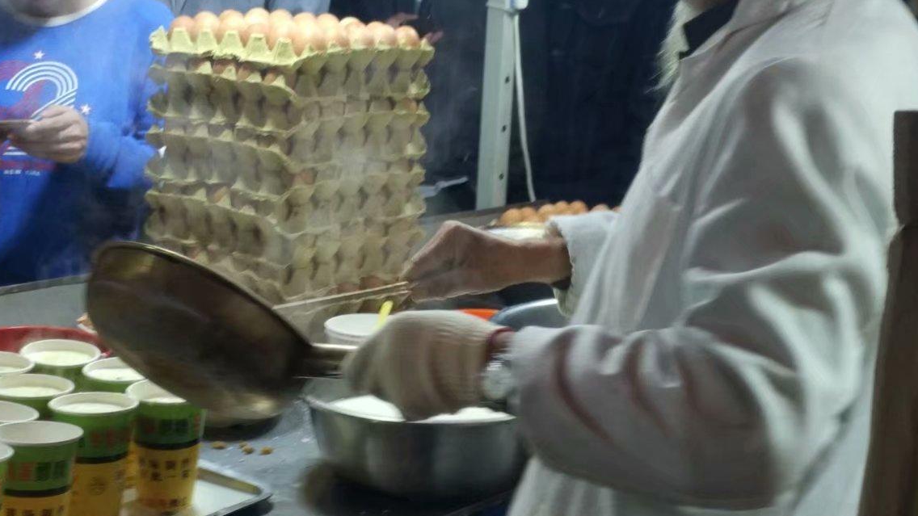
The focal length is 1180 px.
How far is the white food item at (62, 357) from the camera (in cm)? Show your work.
Endpoints: (25, 357), (97, 357)
Physical size ≈ 10.9 cm
Size in the image = 97 − 25 = 72 px
Depth = focal length × physical size / size in the image = 1180 × 10.9 / 72 = 178.6 cm
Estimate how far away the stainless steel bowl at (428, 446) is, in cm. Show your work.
Endpoints: (311, 425), (523, 465)
Physical size ≈ 31.1 cm
Size in the image = √((523 − 311)² + (465 − 425)²) = 216 px
Depth = focal length × physical size / size in the image = 1180 × 31.1 / 216 = 169.9 cm
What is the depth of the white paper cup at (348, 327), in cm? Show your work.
Endpoints: (323, 326), (380, 326)
Physical size ≈ 9.8 cm
Size in the image = 380 − 323 = 57 px
Depth = focal length × physical size / size in the image = 1180 × 9.8 / 57 = 202.9 cm
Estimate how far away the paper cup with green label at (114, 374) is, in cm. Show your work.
Endpoints: (80, 373), (142, 376)
Physical size ≈ 8.8 cm
Size in the image = √((142 − 80)² + (376 − 373)²) = 62 px
Depth = focal length × physical size / size in the image = 1180 × 8.8 / 62 = 167.5 cm
